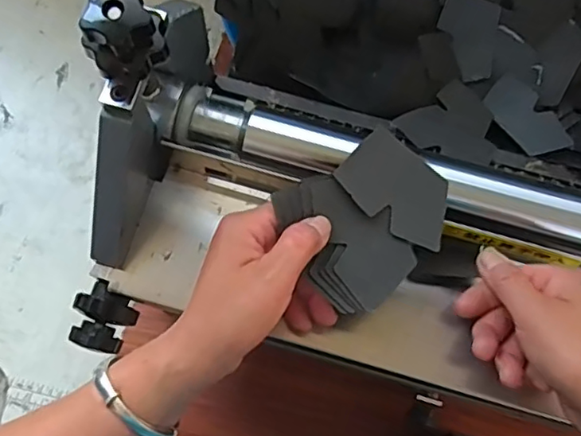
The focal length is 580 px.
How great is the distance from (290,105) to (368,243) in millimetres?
185

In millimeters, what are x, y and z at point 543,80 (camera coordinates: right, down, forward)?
(235, -127, 540)

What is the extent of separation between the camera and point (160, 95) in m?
0.396

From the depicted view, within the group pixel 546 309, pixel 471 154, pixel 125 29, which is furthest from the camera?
pixel 471 154

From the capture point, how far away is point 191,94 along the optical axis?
0.402 metres

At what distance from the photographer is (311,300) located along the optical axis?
37.6 centimetres

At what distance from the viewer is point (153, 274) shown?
0.408 metres

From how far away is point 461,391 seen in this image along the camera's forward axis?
0.401 meters

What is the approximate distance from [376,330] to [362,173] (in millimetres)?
127

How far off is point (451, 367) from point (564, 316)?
99 millimetres

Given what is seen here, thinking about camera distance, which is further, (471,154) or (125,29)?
(471,154)

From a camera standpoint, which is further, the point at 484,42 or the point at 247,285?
the point at 484,42

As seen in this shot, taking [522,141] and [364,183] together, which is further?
[522,141]

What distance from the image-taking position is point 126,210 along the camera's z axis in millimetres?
395

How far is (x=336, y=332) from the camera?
42.3cm

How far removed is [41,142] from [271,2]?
0.301m

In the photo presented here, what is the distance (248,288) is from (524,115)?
35.0cm

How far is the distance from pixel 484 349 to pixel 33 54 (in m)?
0.585

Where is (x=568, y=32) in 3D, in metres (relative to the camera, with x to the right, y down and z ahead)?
(0.253, -0.169, 0.529)

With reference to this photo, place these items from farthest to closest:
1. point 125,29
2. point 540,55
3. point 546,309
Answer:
1. point 540,55
2. point 546,309
3. point 125,29

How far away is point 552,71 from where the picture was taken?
1.764ft

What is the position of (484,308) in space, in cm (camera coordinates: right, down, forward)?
(12.8, 6.0, 38.5)

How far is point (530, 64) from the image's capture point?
0.541 meters
